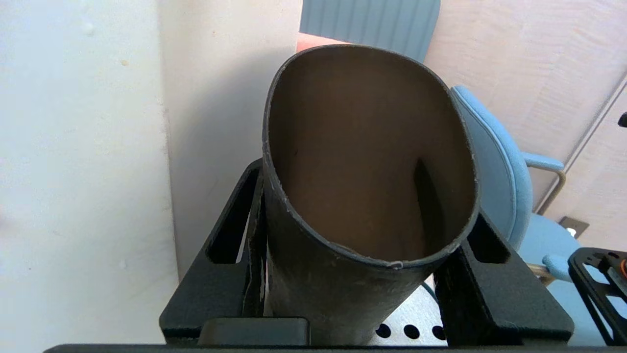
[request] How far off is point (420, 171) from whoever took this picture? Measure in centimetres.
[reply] 12.6
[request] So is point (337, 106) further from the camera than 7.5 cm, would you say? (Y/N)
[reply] Y
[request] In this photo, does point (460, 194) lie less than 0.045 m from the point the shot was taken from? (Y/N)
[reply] N
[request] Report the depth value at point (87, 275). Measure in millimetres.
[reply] 110
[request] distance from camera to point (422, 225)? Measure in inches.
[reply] 4.8
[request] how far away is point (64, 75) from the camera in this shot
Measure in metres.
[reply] 0.079
